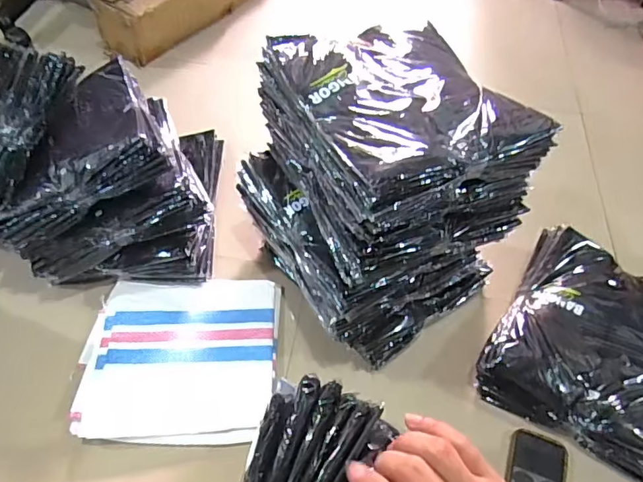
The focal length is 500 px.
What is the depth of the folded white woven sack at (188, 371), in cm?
84.1
